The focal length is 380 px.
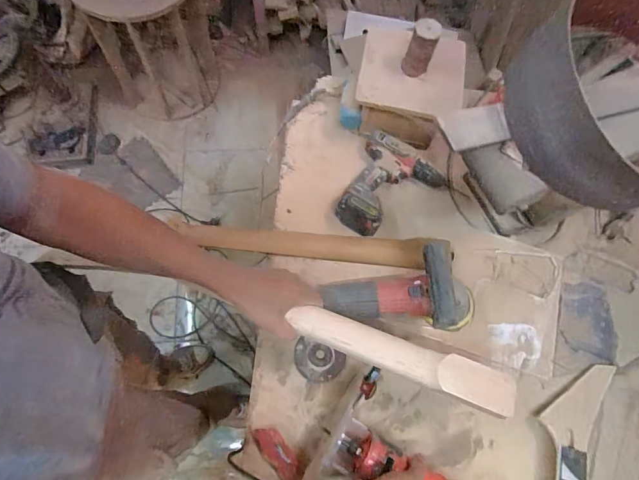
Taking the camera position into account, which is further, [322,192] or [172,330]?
[172,330]

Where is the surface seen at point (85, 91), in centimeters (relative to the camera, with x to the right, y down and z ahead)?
(-97.0, -61.3, 155.3)

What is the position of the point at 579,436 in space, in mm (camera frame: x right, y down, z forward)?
(412, 312, 598)

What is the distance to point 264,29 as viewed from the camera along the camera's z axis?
1715mm

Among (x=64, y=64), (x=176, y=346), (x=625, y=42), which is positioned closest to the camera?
(x=625, y=42)

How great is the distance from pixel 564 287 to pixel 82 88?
5.938 feet

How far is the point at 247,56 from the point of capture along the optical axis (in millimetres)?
1816

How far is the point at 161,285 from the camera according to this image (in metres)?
1.349

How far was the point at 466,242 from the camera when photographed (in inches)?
29.22

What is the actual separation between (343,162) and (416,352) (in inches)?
16.90

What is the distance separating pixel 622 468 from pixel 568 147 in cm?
52.8

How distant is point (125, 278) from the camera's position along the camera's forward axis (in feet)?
4.350

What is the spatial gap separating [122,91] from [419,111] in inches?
54.93

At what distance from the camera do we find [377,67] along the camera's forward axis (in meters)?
0.750

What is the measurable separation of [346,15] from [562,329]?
1.173m

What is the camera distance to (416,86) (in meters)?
0.711

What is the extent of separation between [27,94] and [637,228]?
2015 millimetres

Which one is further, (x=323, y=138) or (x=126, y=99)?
(x=126, y=99)

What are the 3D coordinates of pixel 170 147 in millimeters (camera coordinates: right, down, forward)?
(-645, -397, 1623)

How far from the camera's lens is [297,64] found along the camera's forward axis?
5.917 feet

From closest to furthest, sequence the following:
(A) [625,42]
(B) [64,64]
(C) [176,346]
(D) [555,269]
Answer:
(A) [625,42] → (D) [555,269] → (C) [176,346] → (B) [64,64]

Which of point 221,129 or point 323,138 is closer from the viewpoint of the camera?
point 323,138

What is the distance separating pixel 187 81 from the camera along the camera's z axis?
63.14 inches
